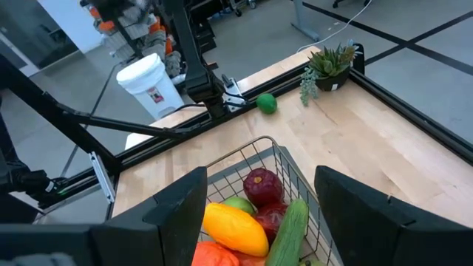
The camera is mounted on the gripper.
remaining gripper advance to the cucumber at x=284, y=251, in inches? 5
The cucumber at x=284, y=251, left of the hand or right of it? right
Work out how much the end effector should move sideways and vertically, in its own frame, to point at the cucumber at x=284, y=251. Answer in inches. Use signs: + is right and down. [2, 8]
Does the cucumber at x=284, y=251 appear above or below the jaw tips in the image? below
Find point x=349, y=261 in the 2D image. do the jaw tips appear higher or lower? higher
